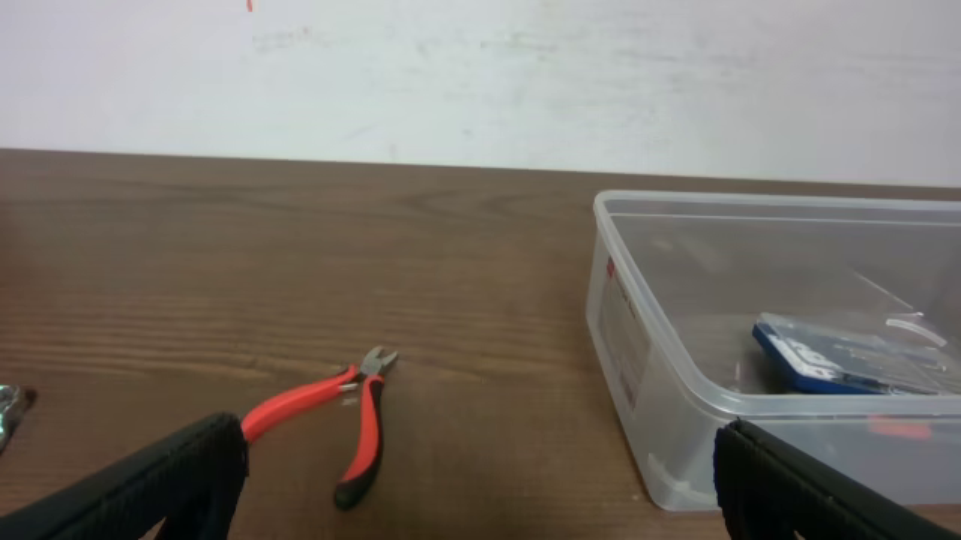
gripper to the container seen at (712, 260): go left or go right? Right.
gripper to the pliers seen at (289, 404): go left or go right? Left.
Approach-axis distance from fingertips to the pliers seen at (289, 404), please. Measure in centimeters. ~14.7 centimeters.
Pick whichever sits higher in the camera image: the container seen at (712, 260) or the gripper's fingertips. The container seen at (712, 260).
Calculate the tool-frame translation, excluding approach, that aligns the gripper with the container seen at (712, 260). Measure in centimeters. Right by 17.1 centimeters; down by 8.1 centimeters.
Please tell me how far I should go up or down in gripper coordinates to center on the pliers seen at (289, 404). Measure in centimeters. Down by 12.1 centimeters.
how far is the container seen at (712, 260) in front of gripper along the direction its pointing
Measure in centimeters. ~26.0 centimeters.
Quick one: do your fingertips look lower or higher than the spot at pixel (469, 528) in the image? Higher.
